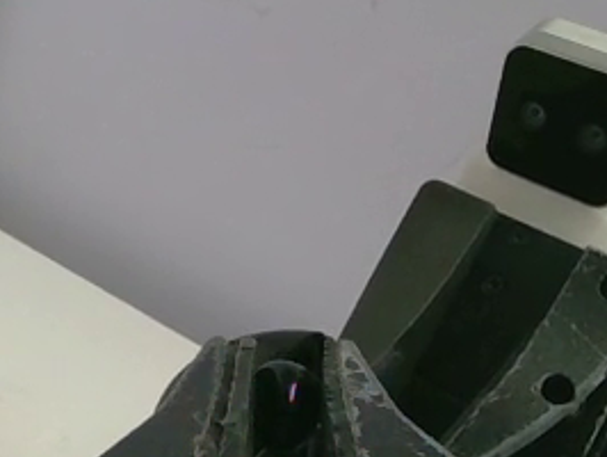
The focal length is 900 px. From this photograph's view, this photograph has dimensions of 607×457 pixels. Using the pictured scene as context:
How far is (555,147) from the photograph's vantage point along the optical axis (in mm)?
253

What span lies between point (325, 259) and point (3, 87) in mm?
360

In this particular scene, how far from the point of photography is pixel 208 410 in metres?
0.108

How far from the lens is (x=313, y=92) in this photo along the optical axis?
0.756 metres

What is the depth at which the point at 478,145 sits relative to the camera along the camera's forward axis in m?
0.716

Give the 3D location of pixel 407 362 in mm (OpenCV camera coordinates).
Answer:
(26, 33, 222)

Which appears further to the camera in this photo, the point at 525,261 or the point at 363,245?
the point at 363,245

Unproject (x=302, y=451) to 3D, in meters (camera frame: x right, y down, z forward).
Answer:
(0.000, 0.036, 0.145)

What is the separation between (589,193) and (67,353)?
1.828 ft

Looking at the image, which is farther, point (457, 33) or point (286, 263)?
point (286, 263)

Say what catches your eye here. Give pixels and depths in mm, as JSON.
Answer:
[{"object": "black earbud", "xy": [288, 407], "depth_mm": 142}]

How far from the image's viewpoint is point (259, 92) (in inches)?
30.46

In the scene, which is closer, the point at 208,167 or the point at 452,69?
the point at 452,69

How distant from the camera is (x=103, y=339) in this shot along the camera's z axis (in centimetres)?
76.0

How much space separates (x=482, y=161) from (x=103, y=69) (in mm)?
615

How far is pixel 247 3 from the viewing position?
758mm

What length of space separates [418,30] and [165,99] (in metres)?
0.238

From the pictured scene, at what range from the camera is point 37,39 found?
84.1 centimetres
